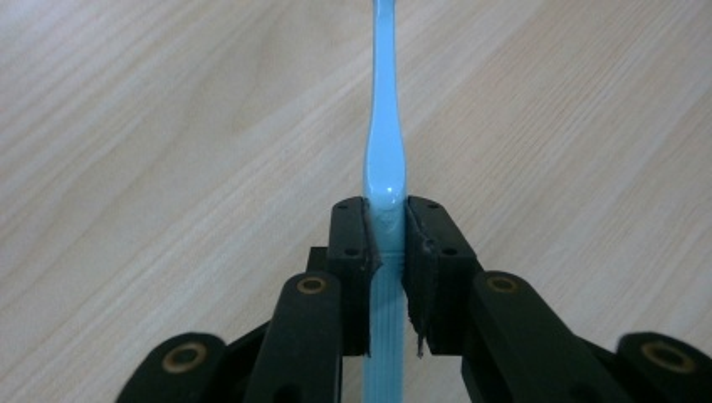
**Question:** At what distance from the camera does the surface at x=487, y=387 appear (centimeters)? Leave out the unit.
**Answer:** 6.5

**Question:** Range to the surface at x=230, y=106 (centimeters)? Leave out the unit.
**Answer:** 14.8

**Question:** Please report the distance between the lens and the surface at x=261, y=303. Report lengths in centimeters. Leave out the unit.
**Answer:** 13.5

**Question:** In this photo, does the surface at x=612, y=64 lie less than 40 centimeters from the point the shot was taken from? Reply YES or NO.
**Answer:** YES

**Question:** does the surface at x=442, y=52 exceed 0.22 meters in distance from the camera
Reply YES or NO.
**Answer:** NO

